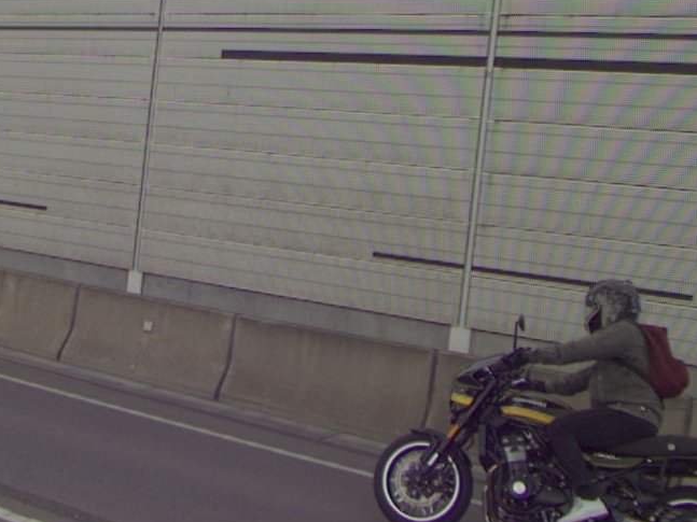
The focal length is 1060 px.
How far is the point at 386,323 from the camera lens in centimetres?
1138

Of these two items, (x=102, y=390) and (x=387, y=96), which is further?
(x=387, y=96)

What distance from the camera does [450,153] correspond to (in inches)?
436

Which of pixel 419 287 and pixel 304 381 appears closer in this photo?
pixel 304 381

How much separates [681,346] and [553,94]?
463cm

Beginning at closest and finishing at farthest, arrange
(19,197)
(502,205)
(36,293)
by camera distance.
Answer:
(502,205) → (36,293) → (19,197)

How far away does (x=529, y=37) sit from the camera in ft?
35.3

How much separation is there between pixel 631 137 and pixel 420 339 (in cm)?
275

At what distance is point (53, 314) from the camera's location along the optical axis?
1142cm

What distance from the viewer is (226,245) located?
12.1m

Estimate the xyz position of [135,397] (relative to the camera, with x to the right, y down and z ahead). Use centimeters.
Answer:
(-198, 124, 980)

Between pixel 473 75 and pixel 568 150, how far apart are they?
3.81 ft

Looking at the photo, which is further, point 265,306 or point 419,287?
point 265,306

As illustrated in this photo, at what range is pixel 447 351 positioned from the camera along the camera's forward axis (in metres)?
9.94

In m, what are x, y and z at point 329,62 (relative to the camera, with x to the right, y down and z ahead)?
(-0.23, -2.05, 11.57)

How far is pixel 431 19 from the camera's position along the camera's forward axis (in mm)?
11122

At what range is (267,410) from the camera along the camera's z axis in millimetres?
10123

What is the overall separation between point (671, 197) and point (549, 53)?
171 centimetres

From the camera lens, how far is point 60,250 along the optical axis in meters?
13.1

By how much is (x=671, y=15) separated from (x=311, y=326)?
4261mm

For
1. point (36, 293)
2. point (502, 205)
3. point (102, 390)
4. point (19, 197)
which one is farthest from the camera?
point (19, 197)

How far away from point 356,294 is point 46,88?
16.3 ft

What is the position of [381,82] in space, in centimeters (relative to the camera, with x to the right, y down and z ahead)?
(32, -181, 1135)
